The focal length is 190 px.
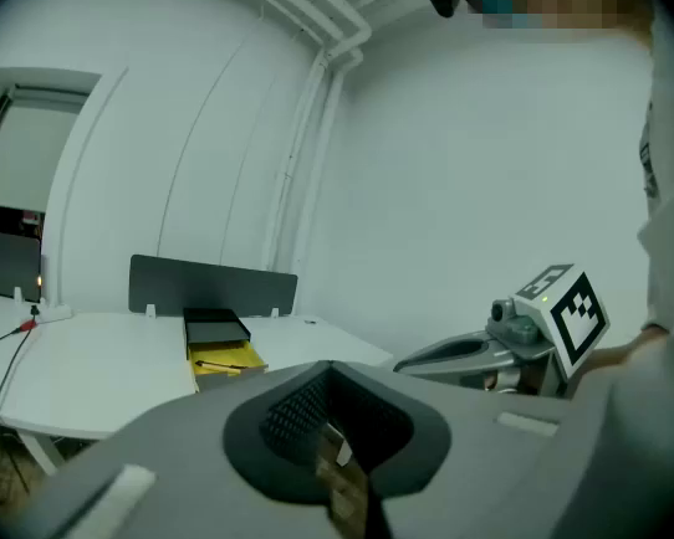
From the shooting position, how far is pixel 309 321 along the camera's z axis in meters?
1.081

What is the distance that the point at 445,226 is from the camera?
81.3cm

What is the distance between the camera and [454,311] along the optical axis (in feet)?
2.446

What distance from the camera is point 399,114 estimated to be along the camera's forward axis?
1.025 meters

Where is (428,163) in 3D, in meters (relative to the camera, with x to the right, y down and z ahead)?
(0.499, -0.576, 0.887)

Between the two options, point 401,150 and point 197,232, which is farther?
point 401,150

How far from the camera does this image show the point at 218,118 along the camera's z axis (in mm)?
701

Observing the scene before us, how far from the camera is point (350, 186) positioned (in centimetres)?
123.3

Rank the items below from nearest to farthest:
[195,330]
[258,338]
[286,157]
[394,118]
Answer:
[195,330] < [258,338] < [286,157] < [394,118]

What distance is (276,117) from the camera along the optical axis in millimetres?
917

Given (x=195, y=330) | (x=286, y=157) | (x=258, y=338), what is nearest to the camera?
(x=195, y=330)

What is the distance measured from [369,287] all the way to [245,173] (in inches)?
36.48

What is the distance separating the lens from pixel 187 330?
0.451 metres

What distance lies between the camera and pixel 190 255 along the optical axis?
2.454 feet

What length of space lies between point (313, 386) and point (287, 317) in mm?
1032

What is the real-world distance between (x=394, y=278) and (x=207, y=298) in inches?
35.84

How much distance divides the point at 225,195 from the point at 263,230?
0.274 m

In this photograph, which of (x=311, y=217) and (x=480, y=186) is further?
(x=311, y=217)

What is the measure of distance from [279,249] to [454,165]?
106.1cm

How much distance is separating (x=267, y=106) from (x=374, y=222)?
964 millimetres

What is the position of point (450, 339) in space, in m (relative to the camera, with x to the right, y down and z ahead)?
(0.131, 0.080, 0.191)

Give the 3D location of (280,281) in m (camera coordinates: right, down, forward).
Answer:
(-0.303, 0.064, 0.977)
